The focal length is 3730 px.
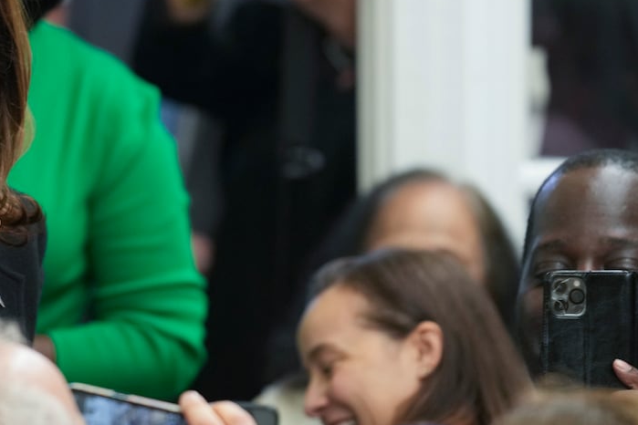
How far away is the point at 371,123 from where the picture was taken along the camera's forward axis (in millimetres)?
7328

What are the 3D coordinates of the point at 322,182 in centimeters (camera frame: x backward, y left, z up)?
(-770, -1, 6)

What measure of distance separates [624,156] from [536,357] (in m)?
0.29

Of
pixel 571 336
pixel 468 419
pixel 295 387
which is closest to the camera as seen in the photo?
pixel 571 336

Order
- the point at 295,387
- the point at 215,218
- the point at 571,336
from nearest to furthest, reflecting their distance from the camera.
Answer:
the point at 571,336 → the point at 295,387 → the point at 215,218

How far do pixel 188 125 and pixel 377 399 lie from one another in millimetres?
5366

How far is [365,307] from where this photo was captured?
569 cm

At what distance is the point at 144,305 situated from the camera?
5764 millimetres

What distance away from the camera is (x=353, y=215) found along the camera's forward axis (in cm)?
699

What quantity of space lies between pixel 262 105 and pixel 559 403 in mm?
5277

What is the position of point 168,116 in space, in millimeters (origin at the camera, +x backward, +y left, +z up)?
(-10531, 426, 272)

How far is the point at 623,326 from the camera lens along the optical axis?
4.12 meters

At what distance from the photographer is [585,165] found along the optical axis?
182 inches

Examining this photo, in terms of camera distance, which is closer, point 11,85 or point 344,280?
point 11,85

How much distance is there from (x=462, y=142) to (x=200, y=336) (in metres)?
1.42

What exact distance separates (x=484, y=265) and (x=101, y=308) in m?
1.17

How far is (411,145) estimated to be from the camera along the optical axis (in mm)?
7237

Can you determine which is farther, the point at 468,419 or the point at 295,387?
the point at 295,387

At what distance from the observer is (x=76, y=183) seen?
226 inches

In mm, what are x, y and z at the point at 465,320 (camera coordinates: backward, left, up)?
(-5581, -218, -162)

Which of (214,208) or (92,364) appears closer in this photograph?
(92,364)

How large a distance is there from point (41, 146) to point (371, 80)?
1.62 meters

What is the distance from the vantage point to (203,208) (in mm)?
9777
